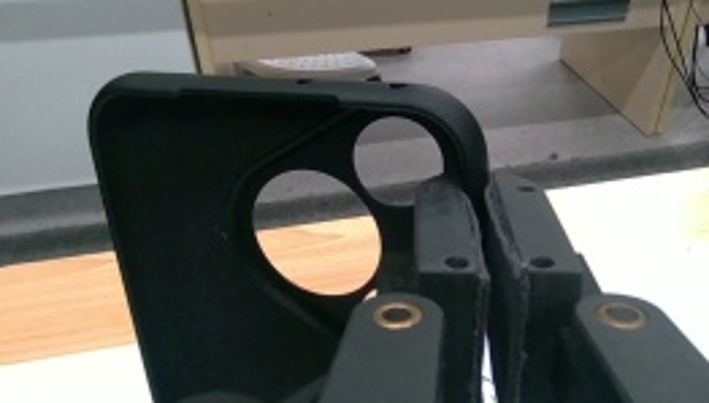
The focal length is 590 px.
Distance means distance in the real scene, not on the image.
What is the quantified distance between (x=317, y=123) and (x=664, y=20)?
5.148ft

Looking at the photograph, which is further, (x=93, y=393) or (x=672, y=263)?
(x=672, y=263)

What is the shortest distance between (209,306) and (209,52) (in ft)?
4.071

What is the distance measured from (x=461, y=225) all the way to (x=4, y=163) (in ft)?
4.751

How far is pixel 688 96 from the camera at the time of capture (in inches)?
62.90

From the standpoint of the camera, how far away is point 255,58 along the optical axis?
4.325ft

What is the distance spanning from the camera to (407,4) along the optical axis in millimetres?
1294

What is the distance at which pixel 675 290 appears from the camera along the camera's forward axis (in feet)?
0.949

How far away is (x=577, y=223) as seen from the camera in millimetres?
365

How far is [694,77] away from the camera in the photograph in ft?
5.052

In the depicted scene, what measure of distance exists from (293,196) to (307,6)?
461 mm

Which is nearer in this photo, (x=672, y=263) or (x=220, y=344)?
(x=220, y=344)

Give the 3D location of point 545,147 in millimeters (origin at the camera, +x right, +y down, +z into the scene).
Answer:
(532, -151, 1584)

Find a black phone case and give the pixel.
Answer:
[247, 258]

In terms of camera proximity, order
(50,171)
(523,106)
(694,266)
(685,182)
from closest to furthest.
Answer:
(694,266)
(685,182)
(50,171)
(523,106)

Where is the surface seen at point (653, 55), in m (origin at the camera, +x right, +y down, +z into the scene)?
(0.826, -0.404, 1.531)

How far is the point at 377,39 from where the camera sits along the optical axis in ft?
4.399

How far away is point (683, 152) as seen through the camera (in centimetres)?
153.7
